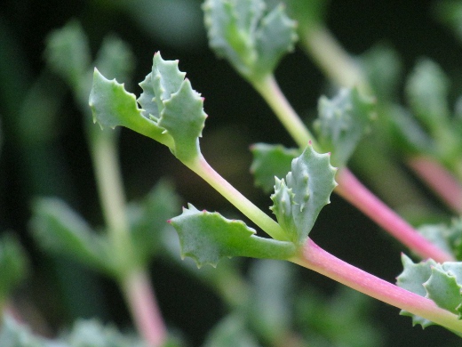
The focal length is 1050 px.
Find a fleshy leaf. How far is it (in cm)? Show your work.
Pixel: (223, 238)
Opposite edges: (170, 221), (293, 254)
Apparent span = sqrt((293 - 170)**2 + (254 - 221)**2) = 127 px
Actual span ~ 1.6 cm
Distance from the camera = focal length * actual span / apparent span = 1050 * 1.6 / 127 = 13.2 cm
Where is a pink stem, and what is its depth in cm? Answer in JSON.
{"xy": [381, 289], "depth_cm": 12.9}
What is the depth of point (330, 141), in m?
0.166
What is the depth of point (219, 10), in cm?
16.2
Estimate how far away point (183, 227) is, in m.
0.129
